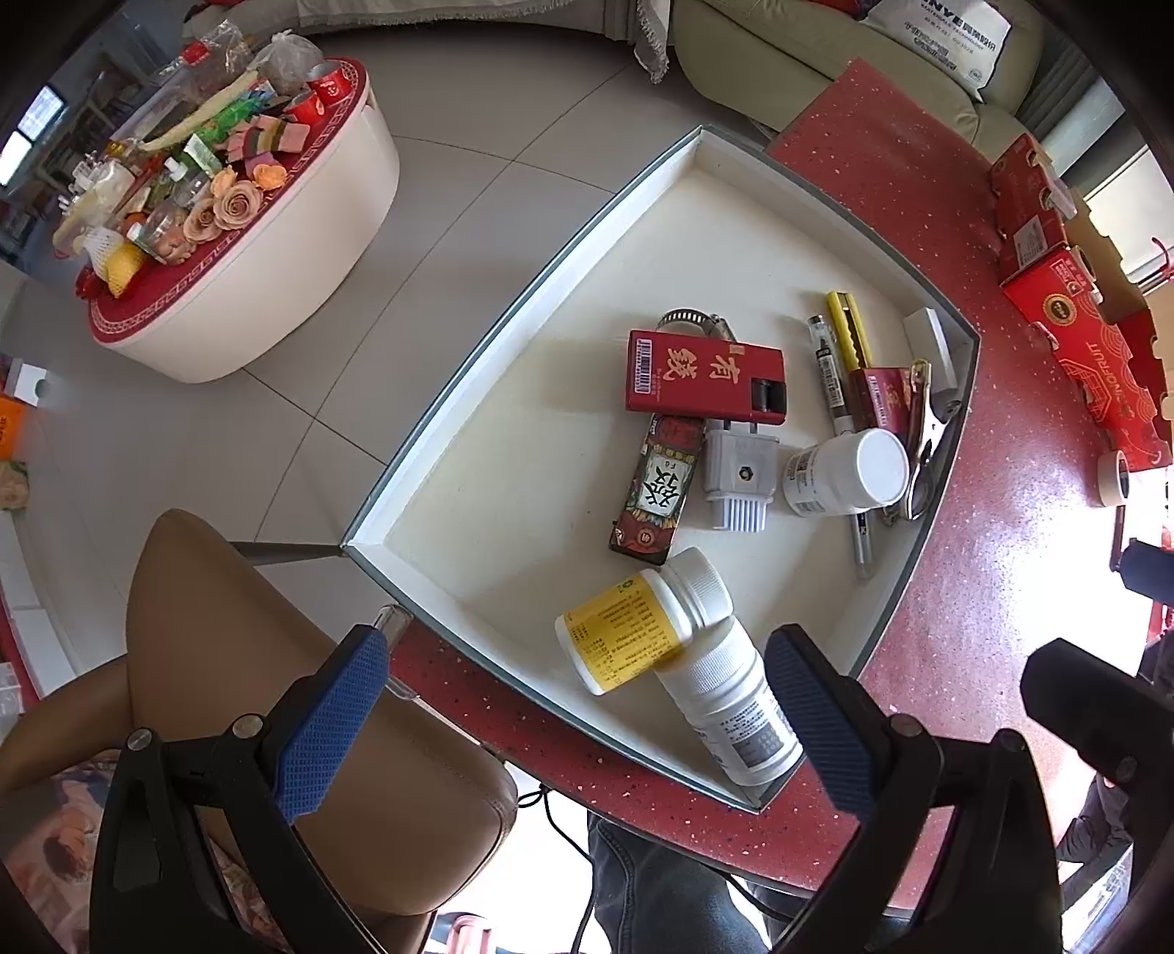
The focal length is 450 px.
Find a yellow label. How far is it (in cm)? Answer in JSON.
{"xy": [621, 630], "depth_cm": 15.2}
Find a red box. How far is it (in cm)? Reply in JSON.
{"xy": [687, 376], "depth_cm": 17.1}
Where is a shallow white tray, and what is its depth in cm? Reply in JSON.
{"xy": [483, 528], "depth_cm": 19.0}
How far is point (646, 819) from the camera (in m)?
0.18
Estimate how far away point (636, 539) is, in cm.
17.7
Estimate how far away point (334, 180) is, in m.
0.53
